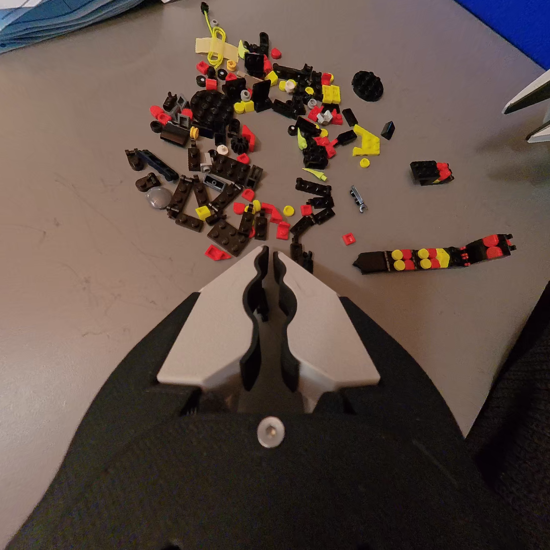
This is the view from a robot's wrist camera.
What distance is the table at (74, 267) from the camera at in centimeters? Format: JSON
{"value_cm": 13.5}
I want to know how far the spot at pixel (419, 276) is from the table at (74, 267). Use centimeters. Format: JSON
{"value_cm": 23.9}
Which has the larger distance to the camera, the spot at pixel (352, 272) or the spot at pixel (402, 392)? Format: JSON
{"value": "spot at pixel (352, 272)"}
What's the range from the camera to the spot at pixel (216, 222) in centimeters? Format: JSON
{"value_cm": 15.8}
If you measured straight from the spot at pixel (216, 222) to the spot at pixel (348, 217) with a ruler, what would you get in centimeters? Format: JSON
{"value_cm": 10.3}
